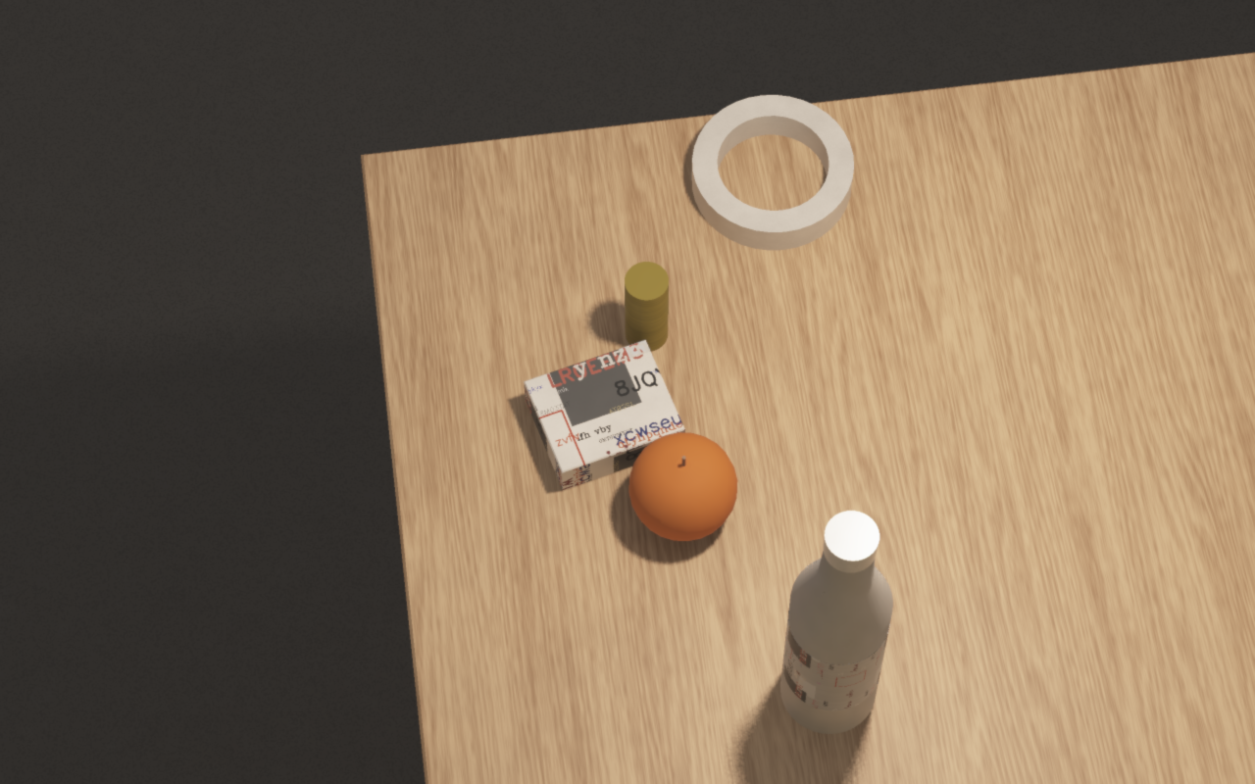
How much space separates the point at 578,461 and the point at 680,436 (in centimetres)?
7.1

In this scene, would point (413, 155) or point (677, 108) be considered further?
point (677, 108)

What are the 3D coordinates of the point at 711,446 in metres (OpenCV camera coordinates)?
(0.053, 0.034, 1.763)

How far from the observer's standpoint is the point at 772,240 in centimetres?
188.2

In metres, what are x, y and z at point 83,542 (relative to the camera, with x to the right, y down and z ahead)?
(-0.528, 0.146, 2.711)

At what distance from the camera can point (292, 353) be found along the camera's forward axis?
2.806 meters

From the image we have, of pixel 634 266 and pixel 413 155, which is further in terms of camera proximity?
pixel 413 155

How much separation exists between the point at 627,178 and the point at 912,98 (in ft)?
0.687

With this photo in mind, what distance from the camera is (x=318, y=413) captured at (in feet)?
9.102

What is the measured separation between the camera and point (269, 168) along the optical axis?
2.907m

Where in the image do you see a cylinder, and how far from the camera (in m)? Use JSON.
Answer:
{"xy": [646, 305], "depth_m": 1.801}

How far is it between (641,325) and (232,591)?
97.2cm

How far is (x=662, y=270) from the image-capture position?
180.5cm

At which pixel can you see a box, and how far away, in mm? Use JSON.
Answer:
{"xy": [601, 413], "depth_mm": 1806}

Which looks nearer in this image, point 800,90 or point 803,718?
point 803,718

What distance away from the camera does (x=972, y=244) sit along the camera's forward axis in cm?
189.4

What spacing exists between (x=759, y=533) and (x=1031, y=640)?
0.610ft

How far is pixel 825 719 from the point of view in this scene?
1.712 m

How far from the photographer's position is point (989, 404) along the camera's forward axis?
1838 millimetres
